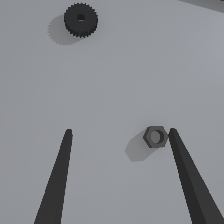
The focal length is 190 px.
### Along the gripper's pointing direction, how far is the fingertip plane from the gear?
~123 mm

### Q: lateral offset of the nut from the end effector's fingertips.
Right by 42 mm

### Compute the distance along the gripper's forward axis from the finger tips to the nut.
~32 mm

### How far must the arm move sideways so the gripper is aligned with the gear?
Left by 34 mm

